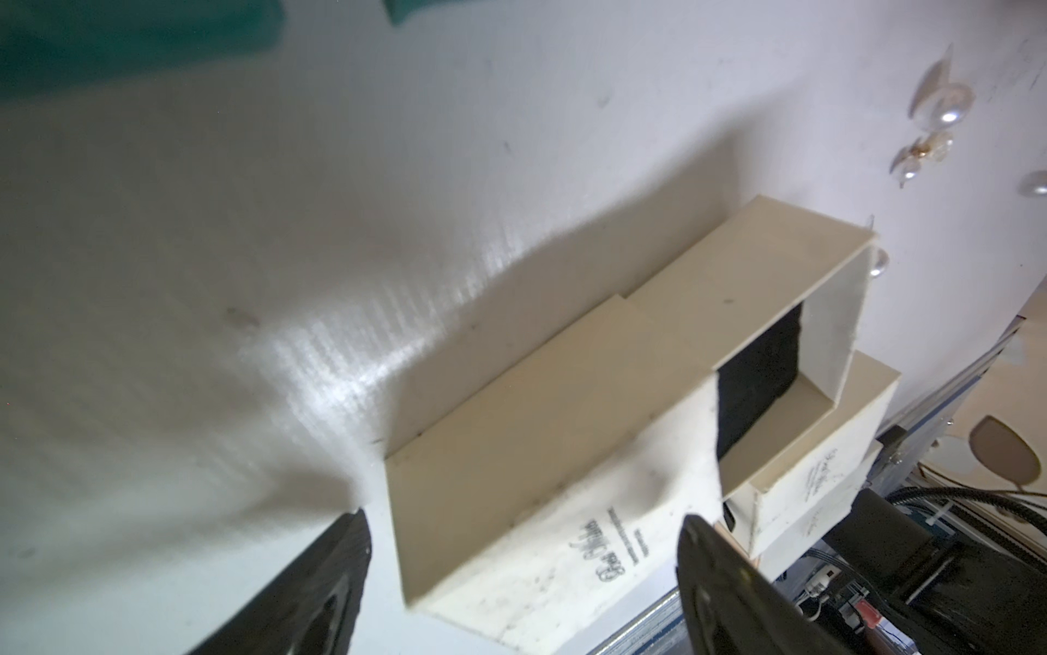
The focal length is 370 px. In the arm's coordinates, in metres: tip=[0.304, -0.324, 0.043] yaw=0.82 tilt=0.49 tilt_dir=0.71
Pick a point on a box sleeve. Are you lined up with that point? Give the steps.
Box sleeve: at (509, 452)
Going straight down, the gripper lands at: (519, 530)
Error right in the image: about -0.001 m
Error up in the image: about 0.025 m
Image right, in the arm's axes = (cos(yaw), sin(yaw)) = (cos(0.82), sin(0.82)) = (0.682, 0.731)
Image up, in the arm's axes = (-sin(yaw), cos(yaw)) = (-0.731, 0.682)
Move = error right * image right + error up * image up = -0.001 * (0.682, 0.731) + 0.025 * (-0.731, 0.682) = (-0.019, 0.016) m
New position = tip + move = (0.304, -0.324) + (-0.019, 0.016) = (0.285, -0.308) m
Distance to move = sqrt((-0.019)^2 + 0.016^2) = 0.025 m
Lined up (within 0.02 m)? 0.025 >= 0.02, so no
